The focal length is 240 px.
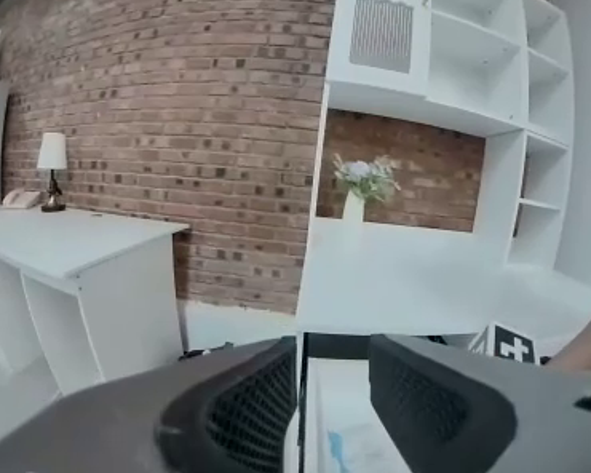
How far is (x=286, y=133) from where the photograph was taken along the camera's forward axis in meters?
0.94

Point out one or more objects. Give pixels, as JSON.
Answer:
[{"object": "packet", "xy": [337, 448]}]

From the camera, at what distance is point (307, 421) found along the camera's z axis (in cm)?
32.9

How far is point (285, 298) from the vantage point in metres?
1.12

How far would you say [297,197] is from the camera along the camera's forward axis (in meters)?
1.00

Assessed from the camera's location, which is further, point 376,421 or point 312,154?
point 312,154

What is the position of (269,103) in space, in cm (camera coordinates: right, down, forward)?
(-12.1, -54.8, 92.2)

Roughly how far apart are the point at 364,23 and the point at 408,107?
1.023 ft

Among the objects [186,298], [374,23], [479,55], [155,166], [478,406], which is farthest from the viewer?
[186,298]

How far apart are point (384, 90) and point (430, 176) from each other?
49.8cm

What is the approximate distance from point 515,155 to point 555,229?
1.236 ft

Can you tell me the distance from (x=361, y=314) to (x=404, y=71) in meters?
0.67

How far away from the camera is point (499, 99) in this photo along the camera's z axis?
664mm

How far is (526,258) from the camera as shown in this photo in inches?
30.65

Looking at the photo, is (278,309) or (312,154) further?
(278,309)

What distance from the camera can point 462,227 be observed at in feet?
3.17

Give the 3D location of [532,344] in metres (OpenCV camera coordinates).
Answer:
(0.267, 0.133, 0.189)

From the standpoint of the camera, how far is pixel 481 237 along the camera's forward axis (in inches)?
32.53
